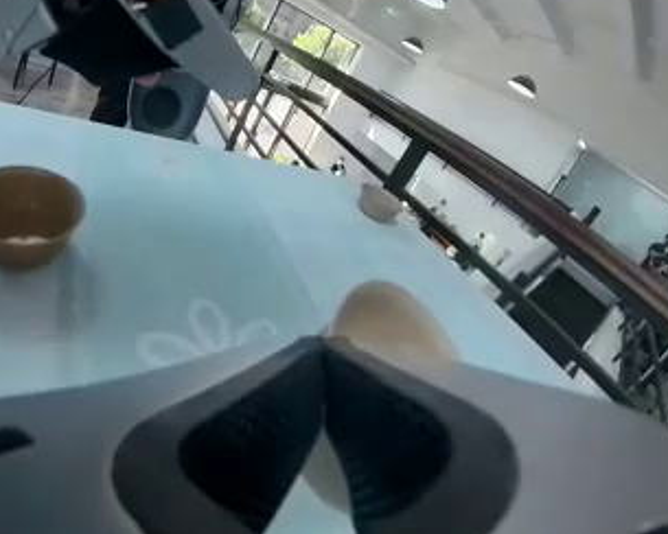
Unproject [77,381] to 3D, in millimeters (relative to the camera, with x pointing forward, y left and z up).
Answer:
(224, 194, -100)

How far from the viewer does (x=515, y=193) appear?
0.772 m

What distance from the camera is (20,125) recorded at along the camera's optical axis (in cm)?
34.7

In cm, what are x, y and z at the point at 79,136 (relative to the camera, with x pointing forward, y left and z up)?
(41.2, 40.4, 18.3)

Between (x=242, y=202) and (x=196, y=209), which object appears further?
(x=242, y=202)

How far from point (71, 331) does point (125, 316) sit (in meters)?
0.052

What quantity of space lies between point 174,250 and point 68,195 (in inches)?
5.30

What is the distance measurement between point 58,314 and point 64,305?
0.011 m

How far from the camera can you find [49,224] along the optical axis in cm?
27.5

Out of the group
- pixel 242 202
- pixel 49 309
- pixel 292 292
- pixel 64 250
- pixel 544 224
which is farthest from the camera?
pixel 544 224

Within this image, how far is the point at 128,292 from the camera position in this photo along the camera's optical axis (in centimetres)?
30.4

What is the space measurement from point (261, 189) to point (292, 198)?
0.066 meters

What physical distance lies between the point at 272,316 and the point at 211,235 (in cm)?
14.2

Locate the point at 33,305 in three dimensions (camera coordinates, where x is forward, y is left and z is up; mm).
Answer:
(236, 258, -49)

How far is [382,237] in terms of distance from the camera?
27.49 inches

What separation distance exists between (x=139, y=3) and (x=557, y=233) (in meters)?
0.868

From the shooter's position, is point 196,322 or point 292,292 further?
point 292,292

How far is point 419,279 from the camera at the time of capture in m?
0.638

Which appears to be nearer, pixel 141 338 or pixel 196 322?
pixel 141 338

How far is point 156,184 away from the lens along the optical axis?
44.1 centimetres

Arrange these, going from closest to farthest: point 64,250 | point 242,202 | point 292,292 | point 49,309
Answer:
point 49,309, point 64,250, point 292,292, point 242,202

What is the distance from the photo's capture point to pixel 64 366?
0.735ft

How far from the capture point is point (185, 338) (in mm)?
307
